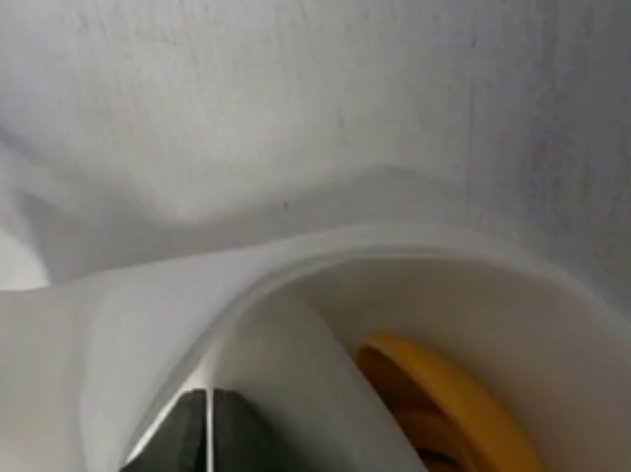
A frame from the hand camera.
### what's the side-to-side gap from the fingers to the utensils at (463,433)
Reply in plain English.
0.038 m right.

